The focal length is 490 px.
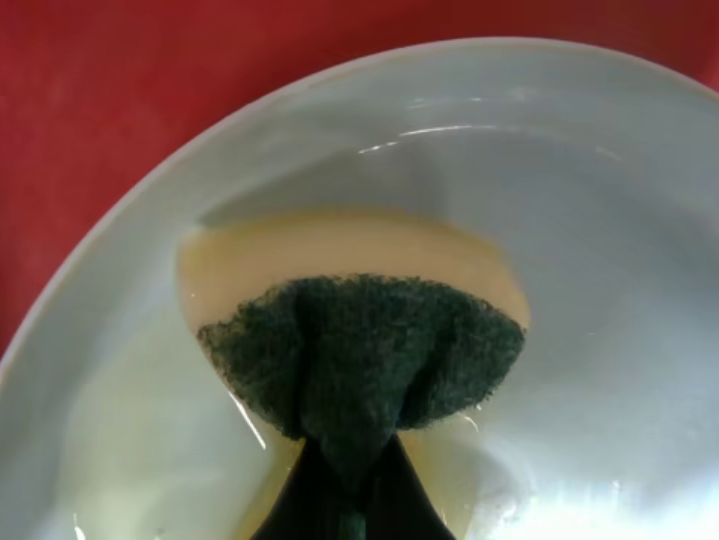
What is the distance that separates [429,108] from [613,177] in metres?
0.041

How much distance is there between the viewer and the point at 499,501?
0.113 meters

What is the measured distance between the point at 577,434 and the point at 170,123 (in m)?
0.111

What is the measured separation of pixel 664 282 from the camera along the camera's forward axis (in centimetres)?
10.8

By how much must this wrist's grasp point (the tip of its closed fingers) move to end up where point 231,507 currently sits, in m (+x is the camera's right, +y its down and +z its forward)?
(-0.025, 0.015, 0.005)

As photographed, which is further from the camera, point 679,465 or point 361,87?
point 679,465

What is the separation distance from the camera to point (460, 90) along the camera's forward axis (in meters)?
0.089

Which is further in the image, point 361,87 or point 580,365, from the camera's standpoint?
point 580,365

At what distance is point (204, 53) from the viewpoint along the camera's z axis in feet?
0.300

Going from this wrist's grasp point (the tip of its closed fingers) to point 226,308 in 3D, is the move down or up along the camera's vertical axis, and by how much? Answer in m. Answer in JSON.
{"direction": "up", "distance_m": 0.027}

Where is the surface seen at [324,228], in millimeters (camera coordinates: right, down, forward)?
(-7, -8, 91)

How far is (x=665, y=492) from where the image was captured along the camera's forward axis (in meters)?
0.120

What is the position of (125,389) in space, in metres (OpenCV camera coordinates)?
(-0.045, 0.023, 0.092)

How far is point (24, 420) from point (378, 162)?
0.266 ft

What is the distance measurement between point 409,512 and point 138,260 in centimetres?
6.2

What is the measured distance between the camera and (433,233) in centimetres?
9.7

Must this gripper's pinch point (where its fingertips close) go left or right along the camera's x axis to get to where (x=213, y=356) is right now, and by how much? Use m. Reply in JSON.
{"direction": "left", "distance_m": 0.025}

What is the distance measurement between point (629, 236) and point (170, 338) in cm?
9.6

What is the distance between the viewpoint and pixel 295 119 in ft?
0.278

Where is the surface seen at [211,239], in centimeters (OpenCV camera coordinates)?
(-2.7, -0.6, 8.8)

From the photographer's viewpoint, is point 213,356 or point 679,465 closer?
point 213,356

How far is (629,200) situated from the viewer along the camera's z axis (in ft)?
0.330

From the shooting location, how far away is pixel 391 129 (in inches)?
3.57

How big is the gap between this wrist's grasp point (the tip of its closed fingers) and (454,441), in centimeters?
2.6
